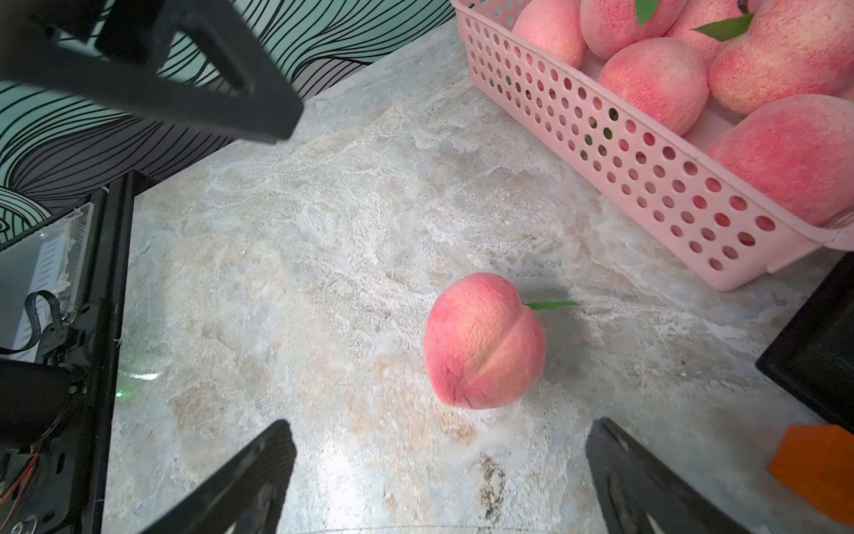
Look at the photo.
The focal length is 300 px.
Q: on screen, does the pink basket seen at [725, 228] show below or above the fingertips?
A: above
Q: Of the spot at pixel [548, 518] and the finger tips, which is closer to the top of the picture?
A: the finger tips
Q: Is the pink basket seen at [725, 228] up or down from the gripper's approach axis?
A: up
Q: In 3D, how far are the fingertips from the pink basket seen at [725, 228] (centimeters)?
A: ~19.8 centimeters
